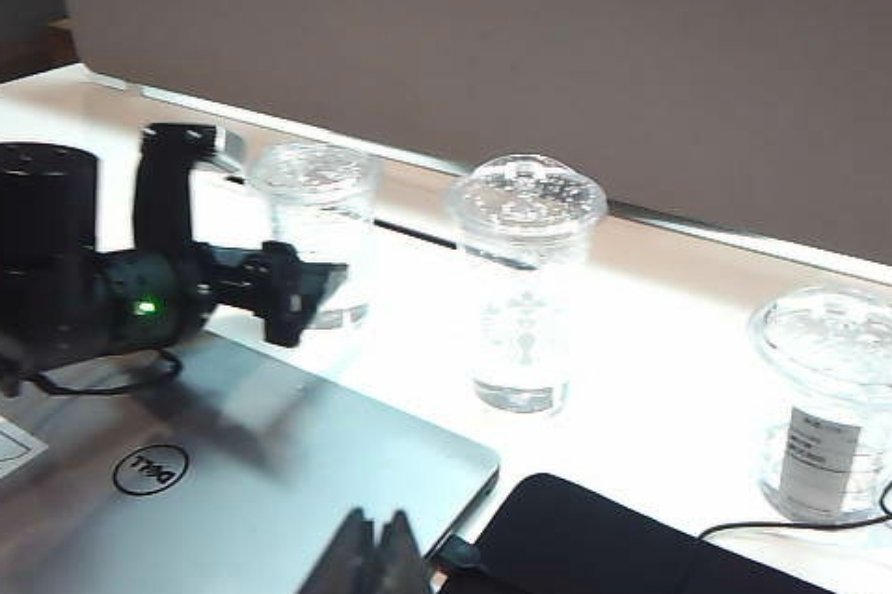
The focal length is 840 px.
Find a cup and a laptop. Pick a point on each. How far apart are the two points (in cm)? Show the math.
Cup: pixel (527, 211), depth ≈ 48.6 cm
Laptop: pixel (166, 526), depth ≈ 44.2 cm
Gap across the image ≈ 25.2 cm
Depth gap = 48.6 − 44.2 = 4.4 cm
Straight-line distance = √(gap across the image² + depth gap²) = √(25.2² + 4.4²) = 25.6 cm
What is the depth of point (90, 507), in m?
0.46
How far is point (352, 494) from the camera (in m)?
0.46
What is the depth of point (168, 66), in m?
1.10
